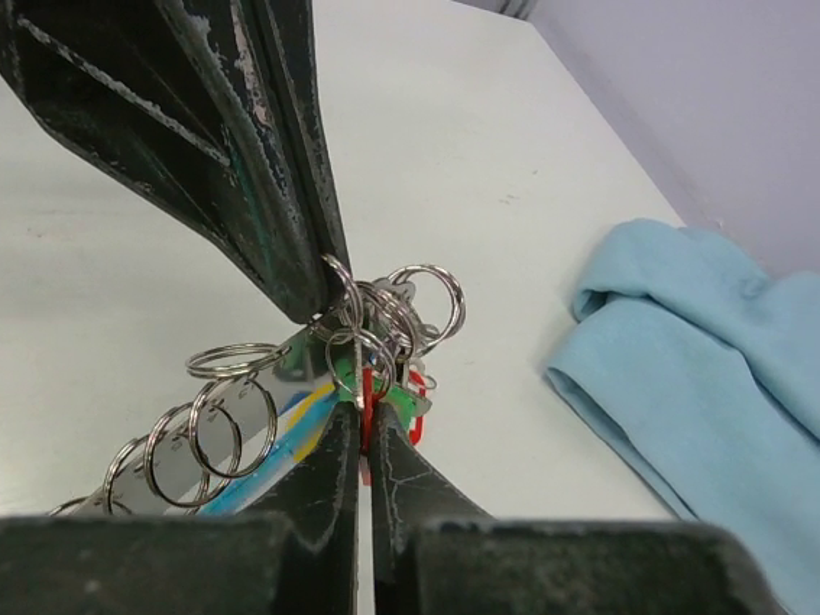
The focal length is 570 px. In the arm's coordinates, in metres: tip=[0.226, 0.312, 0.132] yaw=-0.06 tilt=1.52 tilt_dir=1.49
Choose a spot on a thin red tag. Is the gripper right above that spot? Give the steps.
Thin red tag: pixel (368, 395)
Where the gripper would land: (367, 412)
Gap right in the image ≈ -0.005 m
Gap up in the image ≈ -0.002 m
Image right, in the arm's axes = (cos(yaw), sin(yaw)) = (cos(-0.06), sin(-0.06)) = (0.998, -0.060)
Image up, in the arm's axes = (-sin(yaw), cos(yaw)) = (0.060, 0.998)
Move = gap right * image right + gap up * image up = -0.005 * (0.998, -0.060) + (-0.002) * (0.060, 0.998) = (-0.005, -0.002) m
New position = tip + move = (0.226, 0.312) + (-0.005, -0.002) = (0.221, 0.310) m
Distance to move = sqrt((-0.005)^2 + (-0.002)^2) = 0.005 m
Lined up (within 0.02 m)? 0.005 < 0.02, so yes
